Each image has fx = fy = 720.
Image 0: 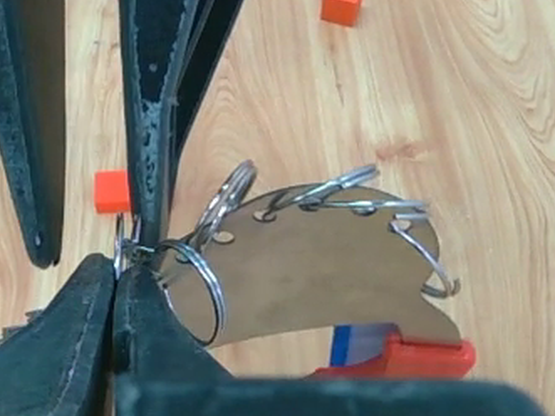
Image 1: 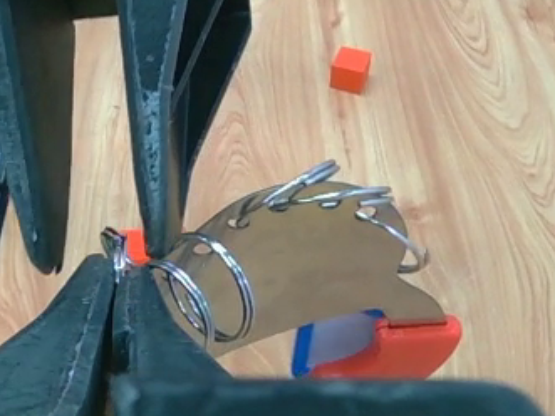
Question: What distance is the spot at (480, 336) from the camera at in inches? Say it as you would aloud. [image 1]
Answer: Nineteen inches

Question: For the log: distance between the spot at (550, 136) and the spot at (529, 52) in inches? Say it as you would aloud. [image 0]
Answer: Three inches

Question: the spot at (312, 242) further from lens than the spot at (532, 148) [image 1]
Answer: No

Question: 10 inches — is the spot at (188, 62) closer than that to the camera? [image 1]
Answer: Yes

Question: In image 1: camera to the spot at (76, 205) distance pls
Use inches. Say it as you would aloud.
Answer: Twenty inches

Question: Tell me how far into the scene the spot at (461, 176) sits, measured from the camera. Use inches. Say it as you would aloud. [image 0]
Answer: Nineteen inches

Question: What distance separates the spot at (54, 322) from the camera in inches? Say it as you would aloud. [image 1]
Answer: Four inches

